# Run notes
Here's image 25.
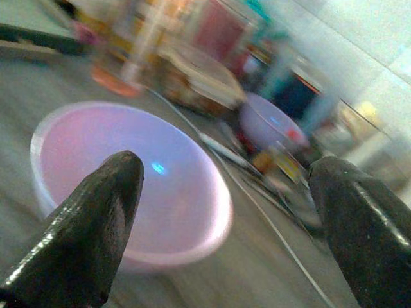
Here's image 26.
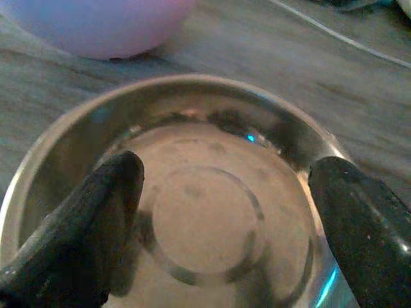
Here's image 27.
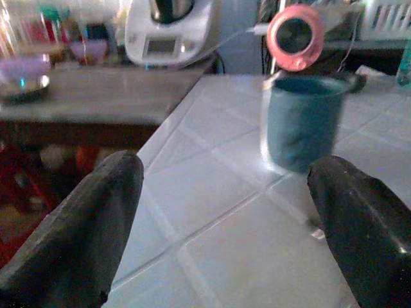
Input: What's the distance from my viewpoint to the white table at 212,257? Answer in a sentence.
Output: The white table at 212,257 has a depth from the camera of 19.3 centimeters.
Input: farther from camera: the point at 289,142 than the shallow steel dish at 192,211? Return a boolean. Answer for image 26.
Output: true
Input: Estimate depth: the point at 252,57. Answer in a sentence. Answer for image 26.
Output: The estimated depth of the point at 252,57 from the camera is 22.5 centimeters.
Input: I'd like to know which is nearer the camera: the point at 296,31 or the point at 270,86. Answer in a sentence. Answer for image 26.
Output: Measured from the camera, the closer of the point at 296,31 and the point at 270,86 is the point at 270,86.
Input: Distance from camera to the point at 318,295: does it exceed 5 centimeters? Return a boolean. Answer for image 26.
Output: true
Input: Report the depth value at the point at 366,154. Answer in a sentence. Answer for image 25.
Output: The distance between the lens and the point at 366,154 is 49.1 centimeters.
